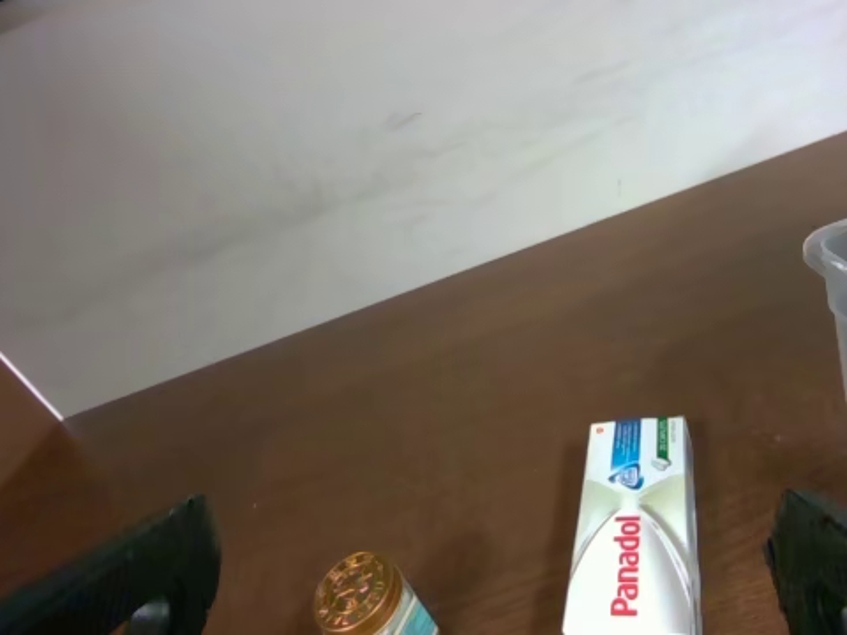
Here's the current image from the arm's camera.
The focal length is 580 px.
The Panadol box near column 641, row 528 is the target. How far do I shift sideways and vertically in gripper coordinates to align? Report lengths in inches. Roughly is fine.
The gripper should go 3in right and 5in down.
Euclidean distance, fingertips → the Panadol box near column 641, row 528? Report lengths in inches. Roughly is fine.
7in in a straight line.
